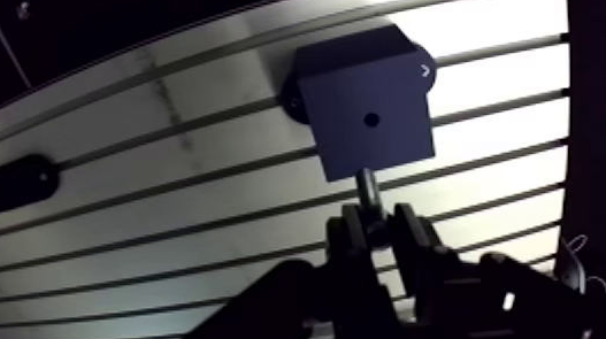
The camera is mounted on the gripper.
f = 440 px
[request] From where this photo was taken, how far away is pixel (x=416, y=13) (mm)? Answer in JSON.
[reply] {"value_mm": 300}
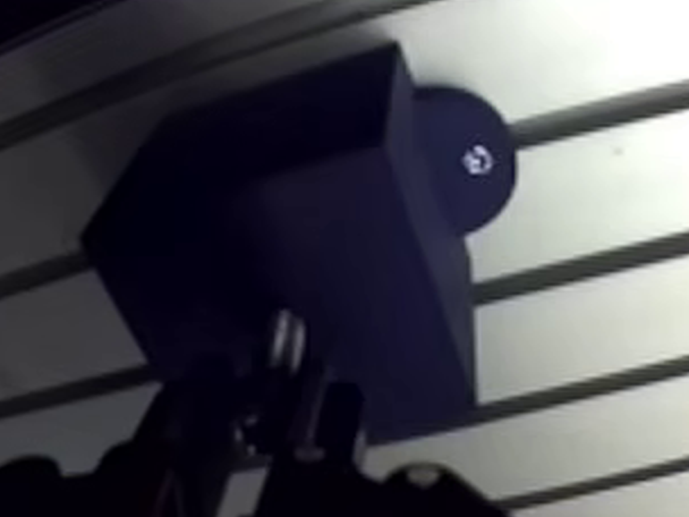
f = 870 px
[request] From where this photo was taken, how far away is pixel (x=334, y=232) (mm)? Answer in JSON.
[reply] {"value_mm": 188}
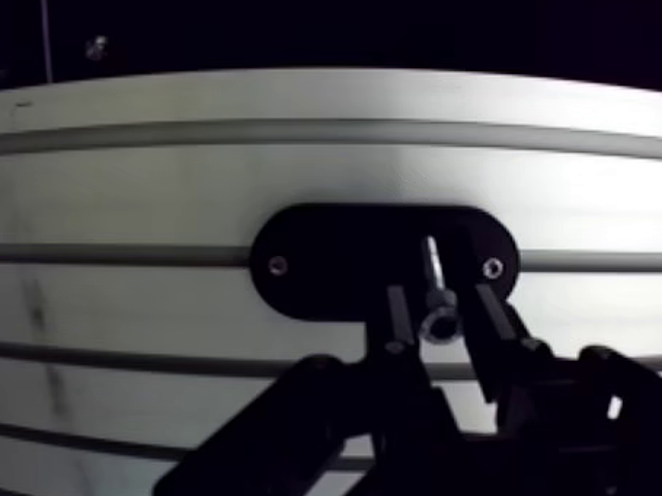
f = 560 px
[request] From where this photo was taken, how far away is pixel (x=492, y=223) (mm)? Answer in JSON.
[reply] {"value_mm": 207}
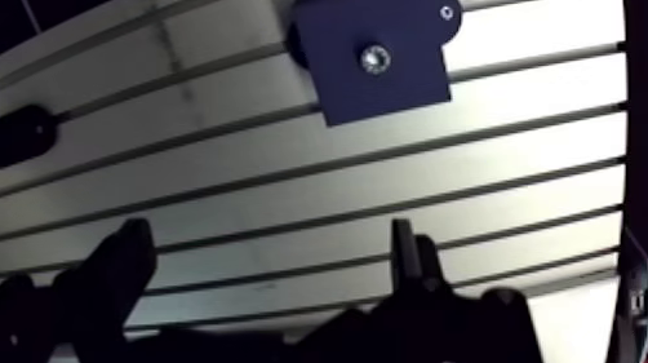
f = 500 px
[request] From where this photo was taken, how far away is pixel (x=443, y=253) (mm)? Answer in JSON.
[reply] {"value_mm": 421}
